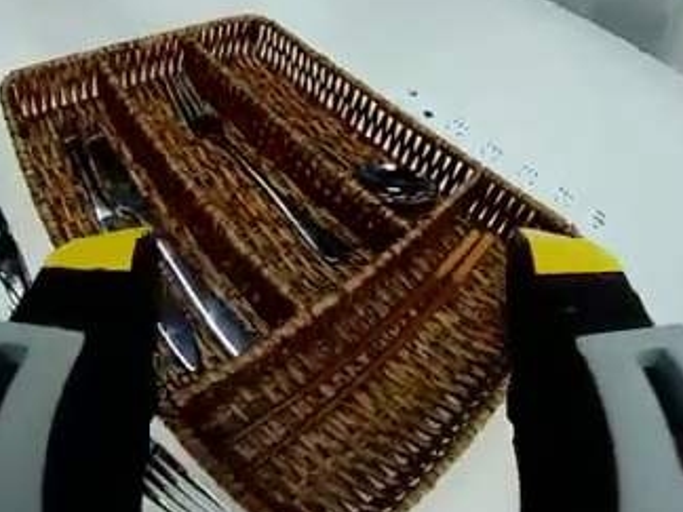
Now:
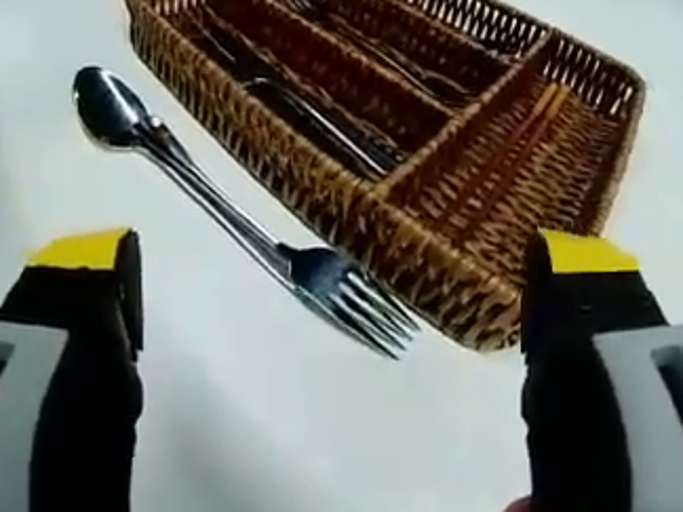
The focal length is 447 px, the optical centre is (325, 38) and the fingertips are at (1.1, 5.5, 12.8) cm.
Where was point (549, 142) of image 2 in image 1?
[448, 311]
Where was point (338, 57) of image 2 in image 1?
[194, 207]
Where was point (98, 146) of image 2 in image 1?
out of view
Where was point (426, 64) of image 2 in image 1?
[319, 200]
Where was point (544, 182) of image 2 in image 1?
[426, 367]
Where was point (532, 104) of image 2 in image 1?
[440, 259]
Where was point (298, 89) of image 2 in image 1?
[160, 225]
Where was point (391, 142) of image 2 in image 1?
[246, 305]
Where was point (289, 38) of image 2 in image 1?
[157, 165]
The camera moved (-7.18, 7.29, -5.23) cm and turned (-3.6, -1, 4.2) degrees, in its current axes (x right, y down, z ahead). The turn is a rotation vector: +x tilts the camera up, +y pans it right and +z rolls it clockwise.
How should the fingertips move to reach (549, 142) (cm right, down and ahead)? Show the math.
In image 1: (448, 311)
Lens distortion: too large to triangulate
Depth by eye ≈ 29.2 cm
Right of the camera ≈ 16.3 cm
Down from the camera ≈ 7.6 cm
Offset = (right, down, depth) − fingertips = (16.3, 7.6, 29.2) − (1.1, 5.5, 12.8) = (15.2, 2.1, 16.4) cm
Is that point where the fingertips would close? no
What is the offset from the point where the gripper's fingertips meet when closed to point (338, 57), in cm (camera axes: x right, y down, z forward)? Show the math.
In image 1: (194, 207)
Lens distortion: too large to triangulate
Depth by eye ≈ 29.6 cm
Right of the camera = (x − centre x) × depth / focal length = (338 − 325) × 29.6 / 447 = 0.9 cm
Down from the camera = (y − centre y) × depth / focal length = (57 − 38) × 29.6 / 447 = 1.3 cm
Offset = (right, down, depth) − fingertips = (0.9, 1.3, 29.6) − (1.1, 5.5, 12.8) = (-0.2, -4.2, 16.8) cm
Is that point where the fingertips would close? no
